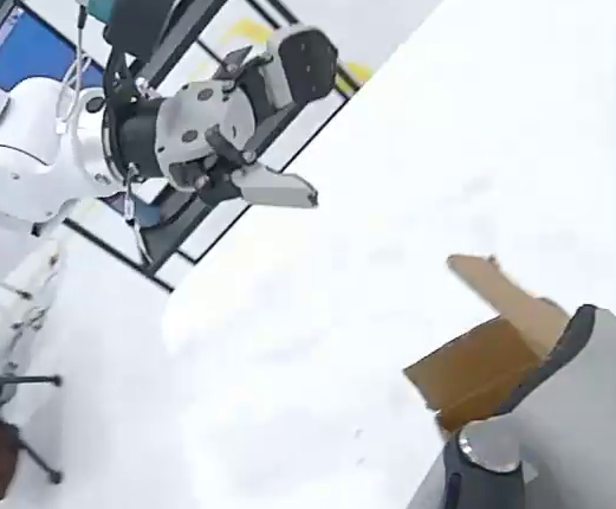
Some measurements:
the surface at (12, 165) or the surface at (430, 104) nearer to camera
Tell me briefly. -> The surface at (12, 165) is the nearer one.
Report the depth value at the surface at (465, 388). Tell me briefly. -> It's roughly 27.4 cm from the lens.
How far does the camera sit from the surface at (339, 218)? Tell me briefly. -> It's 57.2 cm away.
